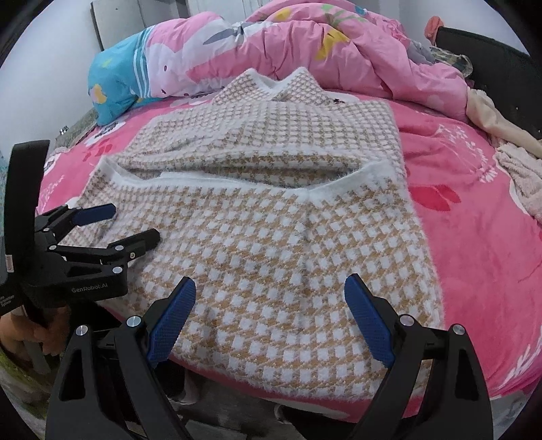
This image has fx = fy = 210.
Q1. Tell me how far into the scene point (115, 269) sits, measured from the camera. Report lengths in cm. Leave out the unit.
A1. 10.6

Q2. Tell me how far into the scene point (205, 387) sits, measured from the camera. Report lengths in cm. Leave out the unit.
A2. 48.3

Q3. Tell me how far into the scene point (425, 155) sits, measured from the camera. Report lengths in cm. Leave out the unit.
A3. 23.5

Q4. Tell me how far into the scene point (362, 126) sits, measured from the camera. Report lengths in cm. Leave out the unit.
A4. 22.0

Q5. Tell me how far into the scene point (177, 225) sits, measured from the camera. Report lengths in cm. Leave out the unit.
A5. 18.0

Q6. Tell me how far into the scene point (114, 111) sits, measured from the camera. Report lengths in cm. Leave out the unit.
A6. 61.0

